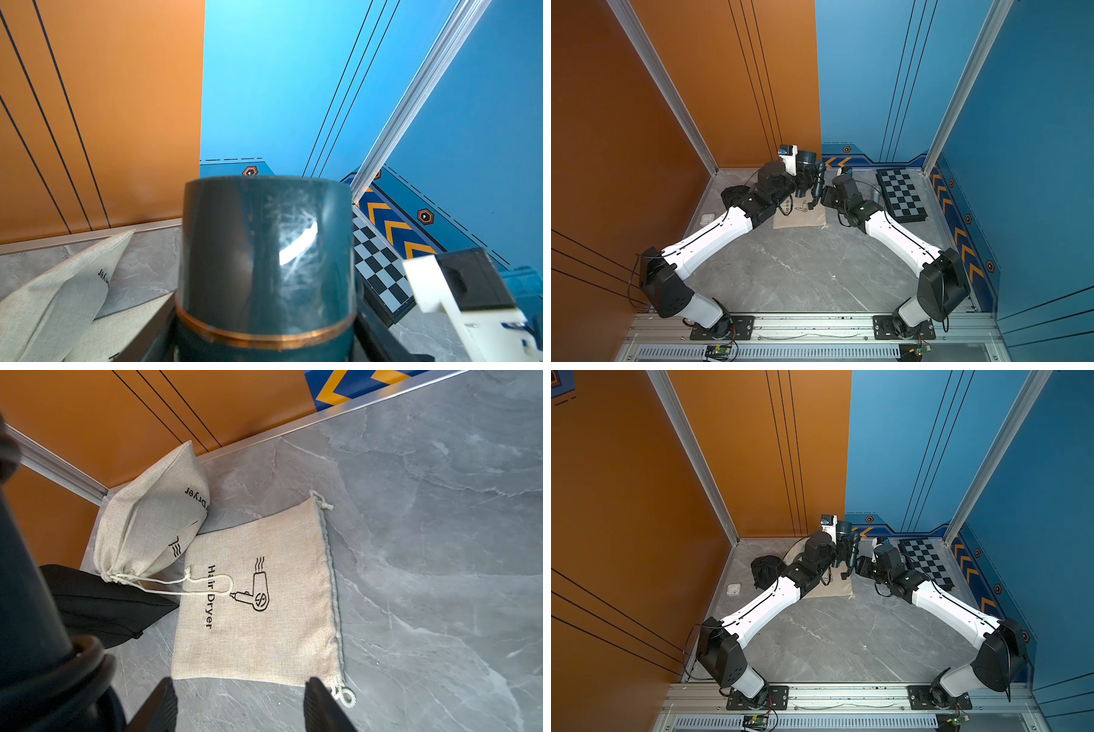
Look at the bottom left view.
How far does the hand have to reach forward to get level with the flat beige drawstring bag @ column 258, row 637? Answer in a sentence.
Answer: In the gripper's forward direction, the gap from the tips to the flat beige drawstring bag @ column 258, row 637 measures 190 millimeters.
Which side would I find the flat beige drawstring bag @ column 258, row 637 on relative to my fingers, left or right? Answer in a sentence.
Answer: To grasp the flat beige drawstring bag @ column 258, row 637, the jaws have to slide right.
